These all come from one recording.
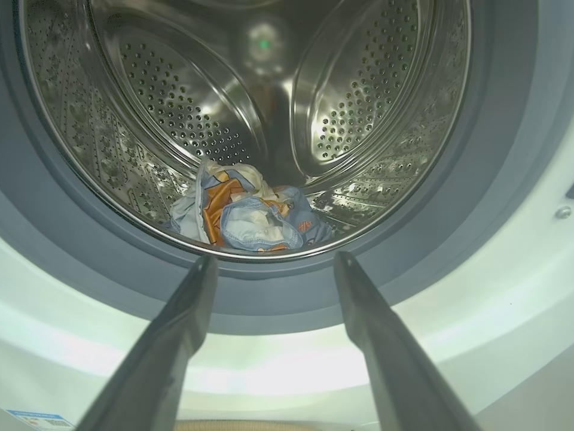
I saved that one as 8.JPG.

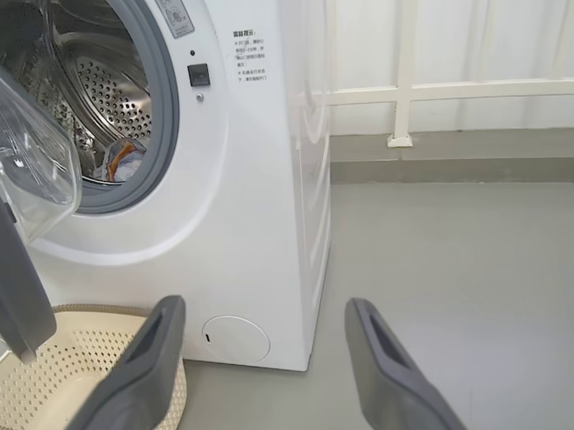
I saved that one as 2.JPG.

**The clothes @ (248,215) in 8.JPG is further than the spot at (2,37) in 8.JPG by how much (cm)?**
About 20.4 cm

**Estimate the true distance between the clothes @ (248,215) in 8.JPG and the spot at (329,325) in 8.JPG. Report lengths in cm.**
About 15.8 cm

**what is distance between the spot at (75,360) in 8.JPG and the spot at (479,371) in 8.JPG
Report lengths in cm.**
About 33.8 cm

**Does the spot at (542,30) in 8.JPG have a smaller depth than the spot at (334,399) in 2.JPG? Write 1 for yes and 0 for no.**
1

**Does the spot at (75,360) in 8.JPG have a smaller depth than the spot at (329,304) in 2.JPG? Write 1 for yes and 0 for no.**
1

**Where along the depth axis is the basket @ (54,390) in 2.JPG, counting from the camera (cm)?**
About 59.8 cm

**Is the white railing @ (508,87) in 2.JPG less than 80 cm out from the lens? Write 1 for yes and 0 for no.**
0

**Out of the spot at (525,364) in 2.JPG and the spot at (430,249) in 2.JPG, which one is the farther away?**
The spot at (430,249) in 2.JPG

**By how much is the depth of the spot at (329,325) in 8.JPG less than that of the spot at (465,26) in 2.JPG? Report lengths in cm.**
85.8 cm

